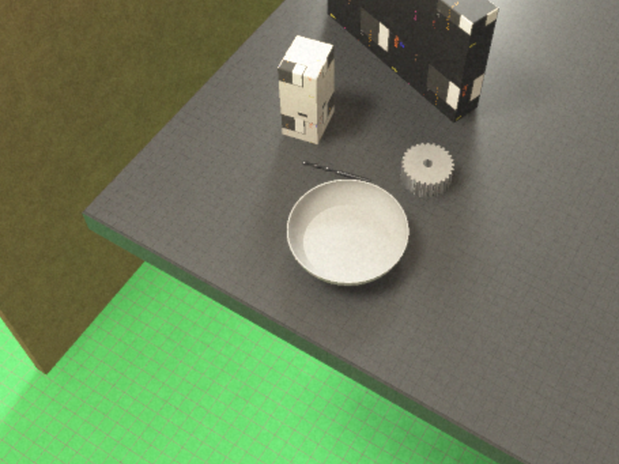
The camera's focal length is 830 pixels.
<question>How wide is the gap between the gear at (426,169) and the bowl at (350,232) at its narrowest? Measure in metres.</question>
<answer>~0.03 m</answer>
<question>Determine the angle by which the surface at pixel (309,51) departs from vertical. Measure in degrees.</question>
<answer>~90°</answer>
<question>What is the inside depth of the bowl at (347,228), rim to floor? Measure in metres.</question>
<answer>~0.02 m</answer>
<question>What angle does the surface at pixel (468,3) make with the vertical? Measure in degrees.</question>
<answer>~90°</answer>
